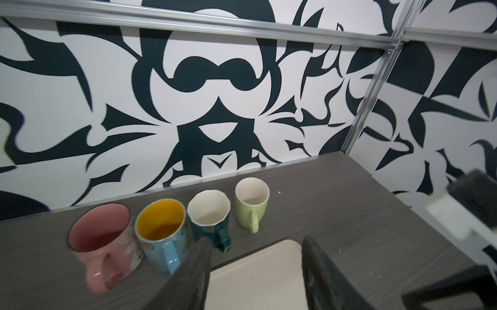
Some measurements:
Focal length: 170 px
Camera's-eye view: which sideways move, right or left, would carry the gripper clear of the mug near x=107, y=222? right
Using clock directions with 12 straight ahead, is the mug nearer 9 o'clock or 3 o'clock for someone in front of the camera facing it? 3 o'clock
